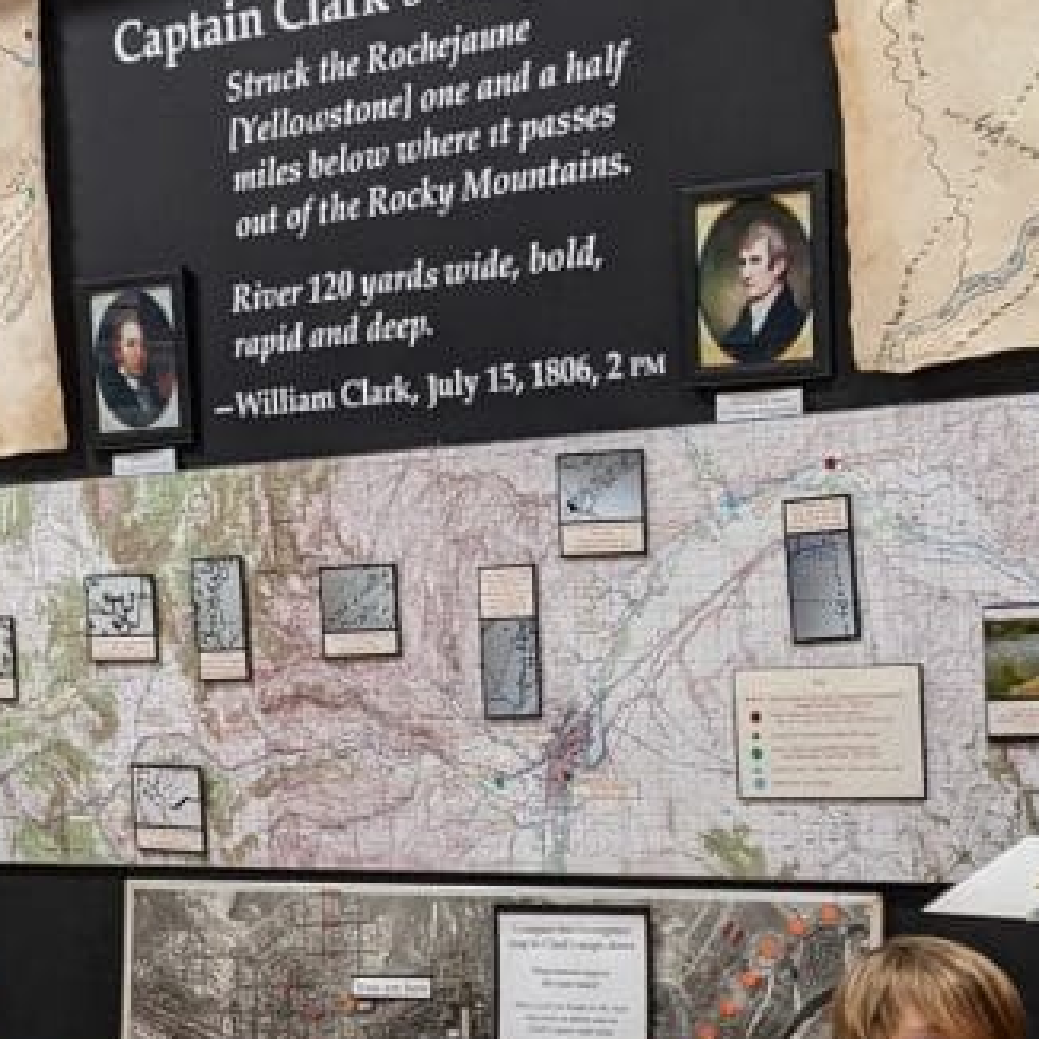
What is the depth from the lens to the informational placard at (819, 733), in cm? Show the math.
Opposite edges: (733, 733), (925, 733)
Actual span across the line of sight ≈ 28.5 cm
Span in pixels = 925 − 733 = 192 px
Focal length ≈ 2320 px
Depth = focal length × actual span / span in pixels = 2320 × 28.5 / 192 = 344.4 cm
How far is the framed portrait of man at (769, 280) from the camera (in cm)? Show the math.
Opposite edges: (759, 183), (759, 382)
Actual span across the line of sight ≈ 29.8 cm
Span in pixels = 382 − 183 = 199 px
Depth = focal length × actual span / span in pixels = 2320 × 29.8 / 199 = 347.4 cm
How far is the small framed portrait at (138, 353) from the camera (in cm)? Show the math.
Opposite edges: (134, 278), (143, 449)
Actual span across the line of sight ≈ 30.1 cm
Span in pixels = √((143 − 134)² + (449 − 278)²) = 171 px
Depth = focal length × actual span / span in pixels = 2320 × 30.1 / 171 = 408.4 cm
